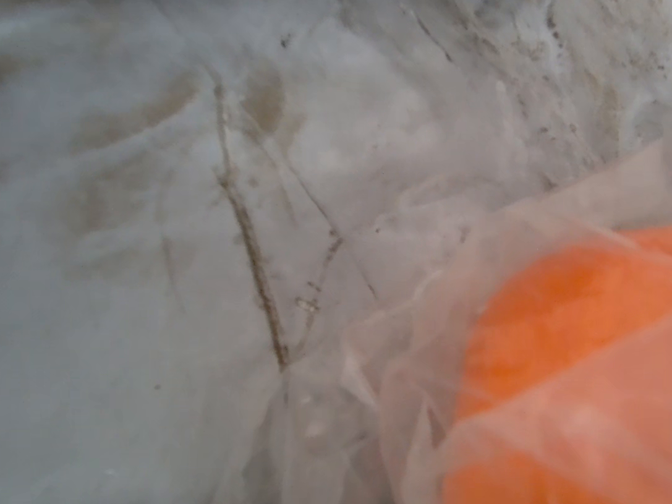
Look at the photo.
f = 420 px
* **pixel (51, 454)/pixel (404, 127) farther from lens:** pixel (404, 127)
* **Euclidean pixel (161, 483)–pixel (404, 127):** 8.9 cm
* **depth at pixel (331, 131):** 10.2 cm
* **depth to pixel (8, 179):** 9.1 cm
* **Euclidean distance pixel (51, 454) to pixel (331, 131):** 8.1 cm
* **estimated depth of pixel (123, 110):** 9.6 cm
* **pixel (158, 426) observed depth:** 8.7 cm
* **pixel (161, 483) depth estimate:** 8.5 cm
